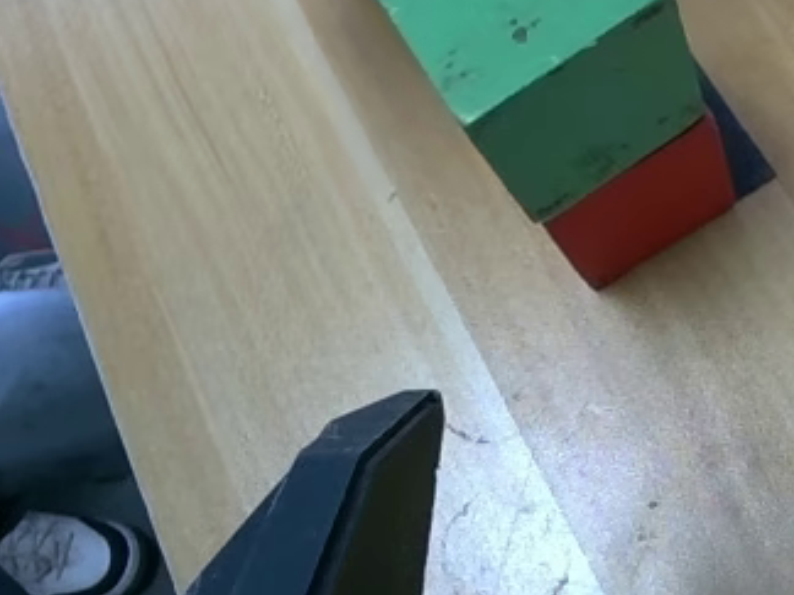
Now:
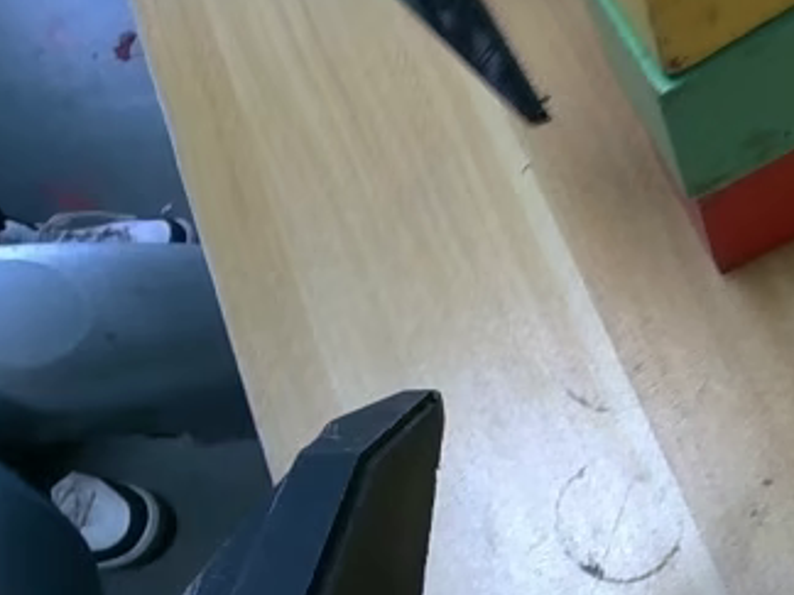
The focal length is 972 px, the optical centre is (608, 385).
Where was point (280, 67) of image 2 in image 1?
[141, 111]
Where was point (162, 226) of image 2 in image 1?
hidden
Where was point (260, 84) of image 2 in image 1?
[122, 130]
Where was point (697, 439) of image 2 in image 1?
[580, 465]
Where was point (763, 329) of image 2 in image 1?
[640, 345]
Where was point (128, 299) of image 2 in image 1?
[51, 348]
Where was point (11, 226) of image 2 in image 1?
out of view
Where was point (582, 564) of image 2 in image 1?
out of view
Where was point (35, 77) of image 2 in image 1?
out of view
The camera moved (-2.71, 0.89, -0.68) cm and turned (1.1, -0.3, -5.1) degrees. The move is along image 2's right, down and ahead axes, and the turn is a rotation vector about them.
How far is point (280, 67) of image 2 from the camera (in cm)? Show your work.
Same point in image 1: (141, 111)
Lens distortion: small
With the camera's turn undone = (141, 111) rotated by (-1.1, 0.3, 5.1) degrees = (175, 92)
Disparity in x = 175 - 280 = -105 px
Pixels from centre = 175 - 608 = -433 px
Depth = (focal length * move right - pixels from centre * move ahead) / disparity = (972 * (-2.71) - (-433) * (-0.68)) / (-105) = (-2634.12 - 294.44) / (-105) = -2928.56 / (-105) = 27.9 cm
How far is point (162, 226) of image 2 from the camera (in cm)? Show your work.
Same point in image 1: hidden, so can't triangulate
Depth ≈ 125.4 cm
